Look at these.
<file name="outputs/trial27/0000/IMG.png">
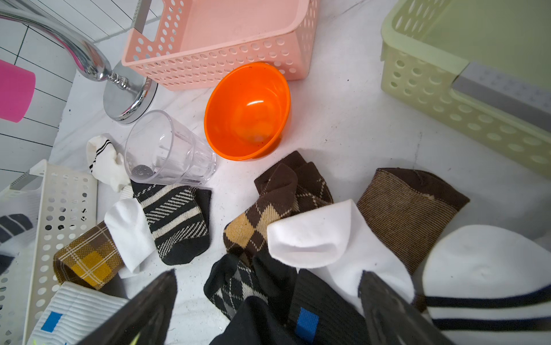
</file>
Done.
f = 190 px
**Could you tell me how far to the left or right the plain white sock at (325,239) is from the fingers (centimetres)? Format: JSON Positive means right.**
{"right_cm": 4.8}

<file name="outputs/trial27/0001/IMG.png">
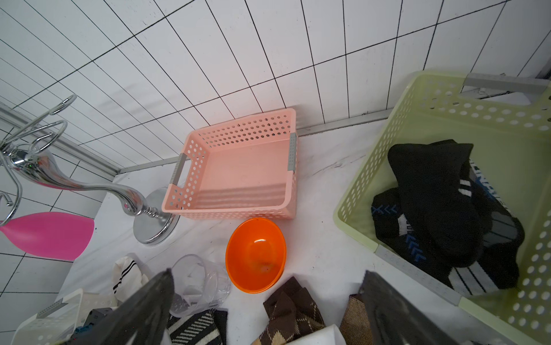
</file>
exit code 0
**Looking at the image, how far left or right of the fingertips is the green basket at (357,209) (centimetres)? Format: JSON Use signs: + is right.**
{"right_cm": 15.5}

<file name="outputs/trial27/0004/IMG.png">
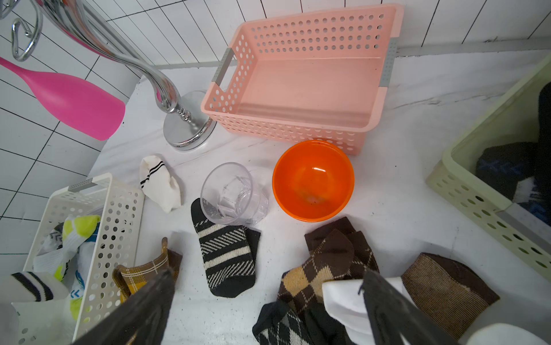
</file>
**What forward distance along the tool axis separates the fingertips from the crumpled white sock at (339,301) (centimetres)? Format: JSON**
{"answer_cm": 7.2}

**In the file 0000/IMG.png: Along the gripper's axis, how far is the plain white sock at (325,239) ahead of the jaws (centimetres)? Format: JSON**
{"answer_cm": 6.2}

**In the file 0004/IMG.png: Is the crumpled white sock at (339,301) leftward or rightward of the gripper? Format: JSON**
{"answer": "right"}

